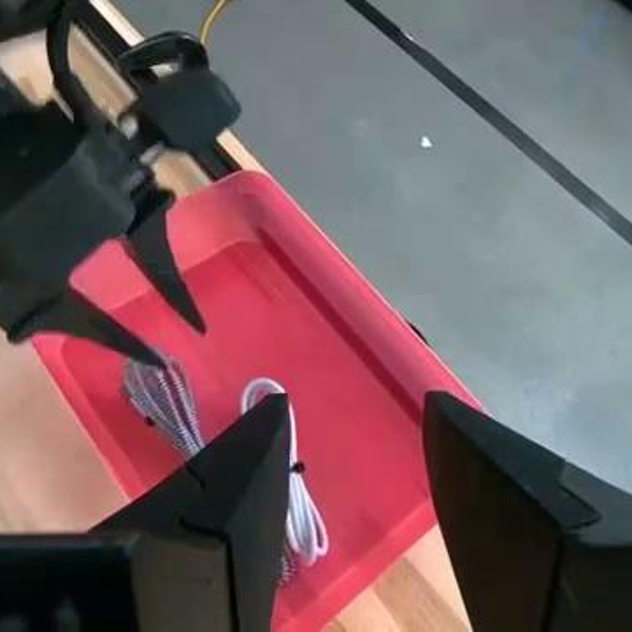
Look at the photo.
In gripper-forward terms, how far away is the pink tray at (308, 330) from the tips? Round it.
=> 29 centimeters in the pointing direction.
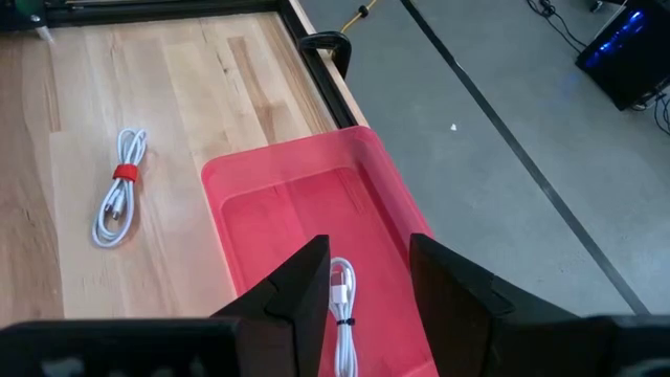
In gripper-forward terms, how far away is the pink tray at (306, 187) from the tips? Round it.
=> 28 centimeters in the pointing direction.
